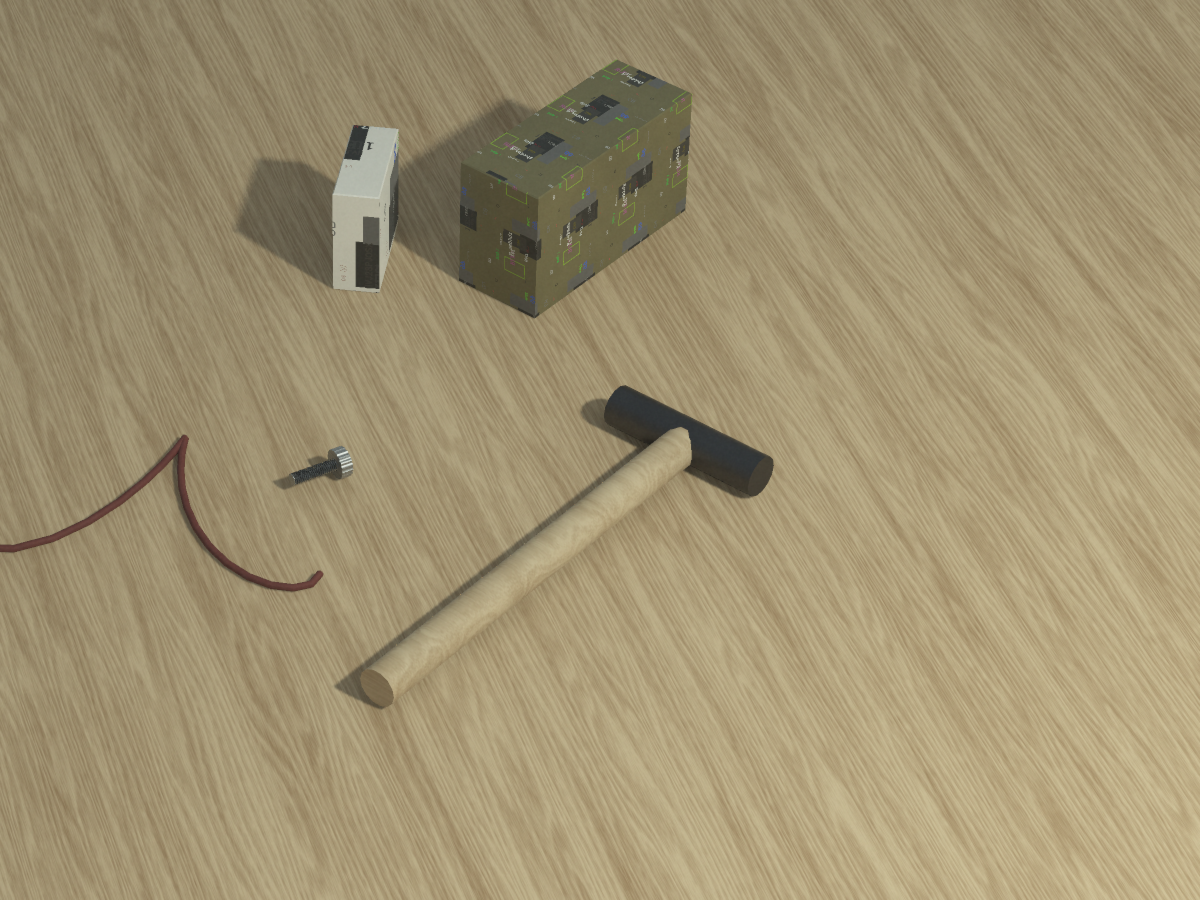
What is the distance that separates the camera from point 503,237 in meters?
2.452

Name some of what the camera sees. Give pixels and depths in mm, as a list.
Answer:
- box [365,209]: 2447 mm

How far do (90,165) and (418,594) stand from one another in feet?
1.626

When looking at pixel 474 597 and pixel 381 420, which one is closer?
pixel 474 597

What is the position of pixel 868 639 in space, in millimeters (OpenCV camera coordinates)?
(156, 110, 2237)

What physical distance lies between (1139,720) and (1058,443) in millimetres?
255

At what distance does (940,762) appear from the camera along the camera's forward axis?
2.157m

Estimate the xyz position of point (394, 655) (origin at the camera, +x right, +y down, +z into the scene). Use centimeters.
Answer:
(-11.6, 11.6, 217.3)

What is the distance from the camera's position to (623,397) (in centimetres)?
236.8

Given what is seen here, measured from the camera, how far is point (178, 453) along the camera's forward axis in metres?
2.345

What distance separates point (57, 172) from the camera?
8.474ft

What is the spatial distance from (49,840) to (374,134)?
0.607m

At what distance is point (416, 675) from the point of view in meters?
2.176

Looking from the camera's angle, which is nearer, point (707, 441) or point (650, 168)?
point (707, 441)

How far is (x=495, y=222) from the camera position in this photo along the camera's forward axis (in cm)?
245.0

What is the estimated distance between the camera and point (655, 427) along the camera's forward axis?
2354 millimetres

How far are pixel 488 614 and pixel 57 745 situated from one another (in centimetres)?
25.9
